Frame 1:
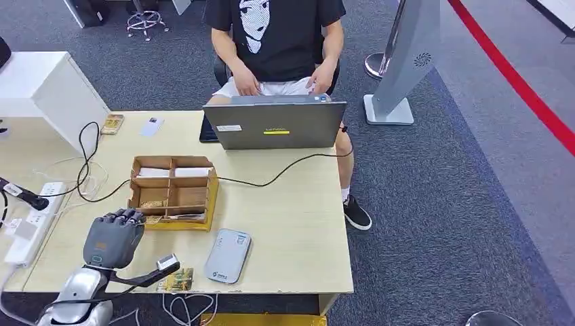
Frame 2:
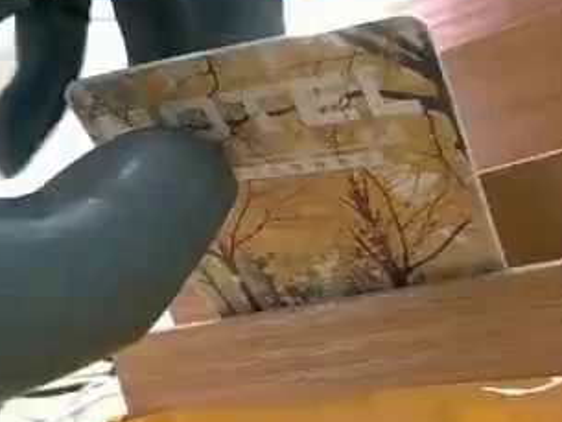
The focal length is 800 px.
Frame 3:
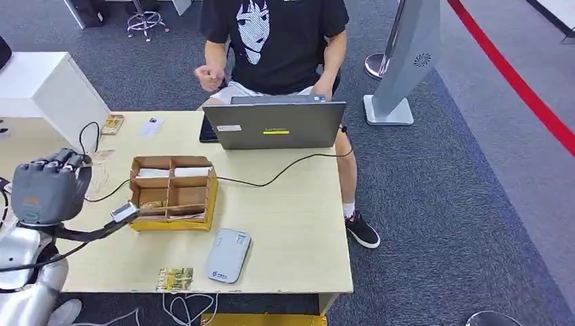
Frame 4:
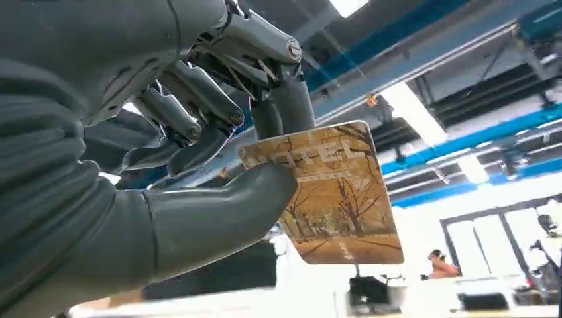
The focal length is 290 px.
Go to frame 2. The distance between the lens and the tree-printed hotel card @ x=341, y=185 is 4.5 in.
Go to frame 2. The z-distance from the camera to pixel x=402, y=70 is 4.0 in.
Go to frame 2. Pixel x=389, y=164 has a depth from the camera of 4.4 in.
